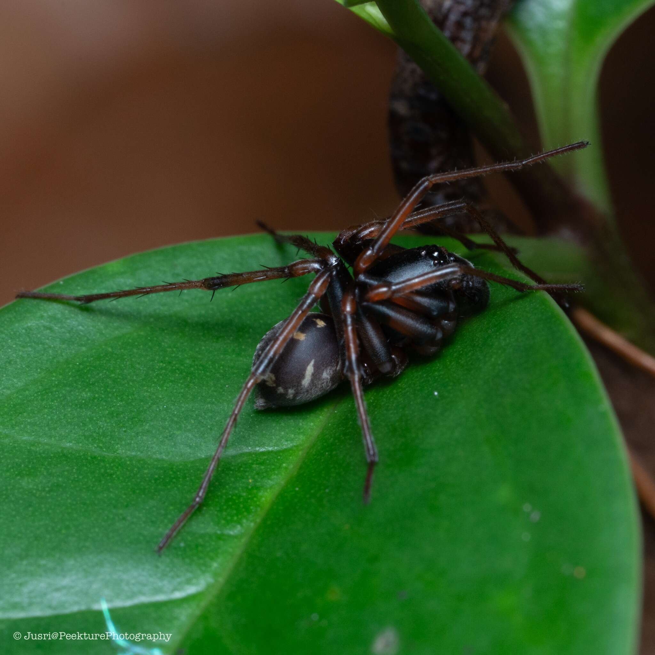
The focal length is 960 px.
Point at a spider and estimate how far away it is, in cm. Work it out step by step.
Position in the image: (358, 310)
Edges: (158, 546), (586, 145)
Size in the image = √((586 − 158)² + (546 − 145)²) = 587 px
True size ≈ 2.0 cm
Distance = focal length × true size / size in the image = 960 × 2.0 / 587 = 3.3 cm
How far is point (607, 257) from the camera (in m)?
0.038
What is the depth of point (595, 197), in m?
0.037
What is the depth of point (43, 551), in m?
0.028
